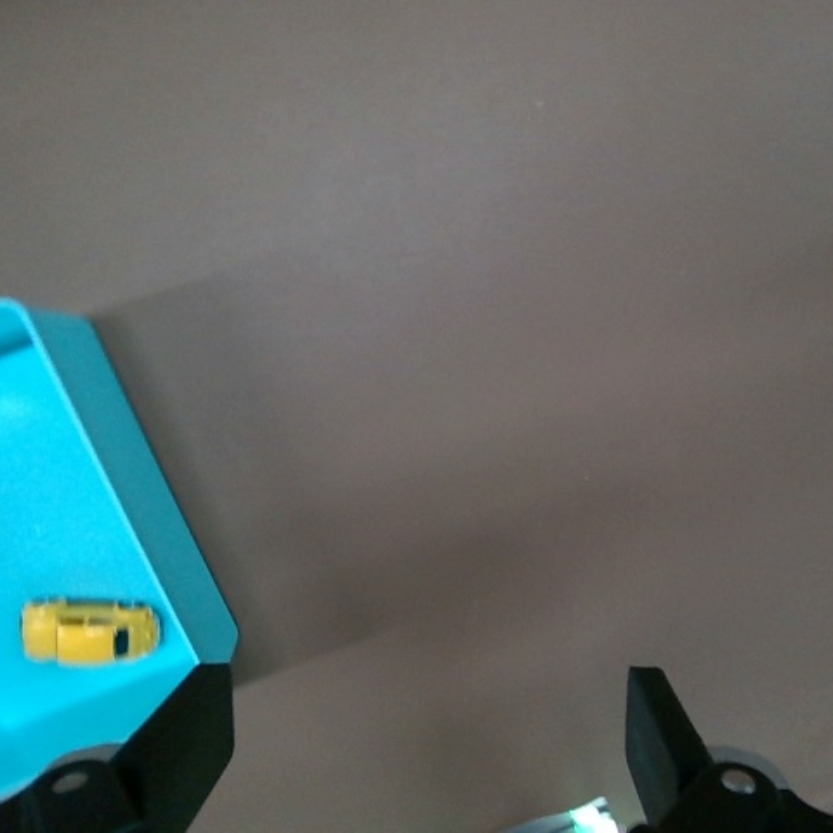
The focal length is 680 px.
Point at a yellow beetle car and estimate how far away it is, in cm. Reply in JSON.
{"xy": [66, 632], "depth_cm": 52.4}
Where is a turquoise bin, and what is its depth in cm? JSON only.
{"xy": [44, 498], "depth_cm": 54.2}
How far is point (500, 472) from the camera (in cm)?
57.3
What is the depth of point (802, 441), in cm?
59.2
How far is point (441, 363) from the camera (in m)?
0.55
